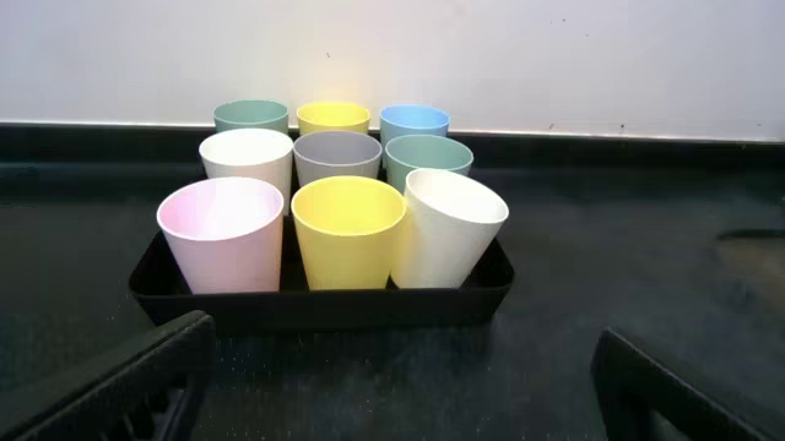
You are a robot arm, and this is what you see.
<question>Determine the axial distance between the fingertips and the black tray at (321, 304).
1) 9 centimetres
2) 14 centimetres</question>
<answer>2)</answer>
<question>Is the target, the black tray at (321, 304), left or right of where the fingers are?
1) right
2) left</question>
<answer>2)</answer>
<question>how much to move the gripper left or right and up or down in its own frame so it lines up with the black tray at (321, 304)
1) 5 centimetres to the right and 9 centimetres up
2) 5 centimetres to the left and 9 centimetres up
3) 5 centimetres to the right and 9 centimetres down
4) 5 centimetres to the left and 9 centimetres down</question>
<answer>4)</answer>
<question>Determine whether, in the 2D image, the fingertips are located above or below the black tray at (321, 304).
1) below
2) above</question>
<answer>1)</answer>
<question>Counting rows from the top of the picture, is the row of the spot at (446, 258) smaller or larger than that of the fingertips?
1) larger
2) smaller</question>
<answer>2)</answer>
